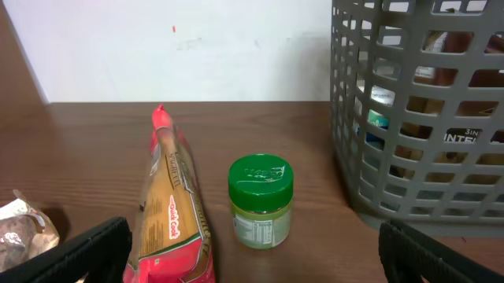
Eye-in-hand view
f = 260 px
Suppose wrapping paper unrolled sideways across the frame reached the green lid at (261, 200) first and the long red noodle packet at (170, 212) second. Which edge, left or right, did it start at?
right
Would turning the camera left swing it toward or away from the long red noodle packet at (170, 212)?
toward
